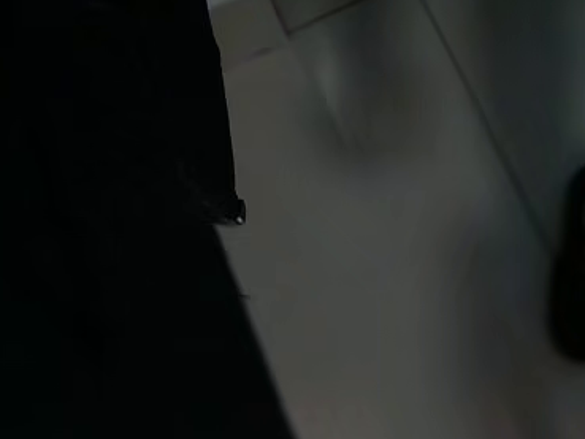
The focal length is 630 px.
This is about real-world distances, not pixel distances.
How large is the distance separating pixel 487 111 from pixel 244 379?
365mm

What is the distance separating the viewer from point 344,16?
0.707 metres

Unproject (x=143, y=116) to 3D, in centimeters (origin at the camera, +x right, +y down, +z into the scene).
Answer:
(-1.8, -1.2, 8.1)

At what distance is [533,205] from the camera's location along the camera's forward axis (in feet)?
1.990

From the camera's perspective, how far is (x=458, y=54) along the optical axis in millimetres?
661

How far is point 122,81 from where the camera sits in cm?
7.7

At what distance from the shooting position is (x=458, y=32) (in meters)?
0.667

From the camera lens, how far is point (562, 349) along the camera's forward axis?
22.46 inches

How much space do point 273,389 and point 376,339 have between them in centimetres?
11.2

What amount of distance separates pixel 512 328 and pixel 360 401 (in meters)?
0.165

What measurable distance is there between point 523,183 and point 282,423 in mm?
337

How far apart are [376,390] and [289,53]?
0.372m

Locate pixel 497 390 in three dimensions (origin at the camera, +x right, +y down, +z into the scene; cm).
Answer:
(19.6, 16.5, 57.6)

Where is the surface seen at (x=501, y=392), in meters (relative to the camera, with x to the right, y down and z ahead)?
(0.201, 0.166, 0.575)

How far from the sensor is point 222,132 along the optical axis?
0.100 meters

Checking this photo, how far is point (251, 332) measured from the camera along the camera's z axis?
63.2 centimetres

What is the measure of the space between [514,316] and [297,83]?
0.335 metres

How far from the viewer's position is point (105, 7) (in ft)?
0.231
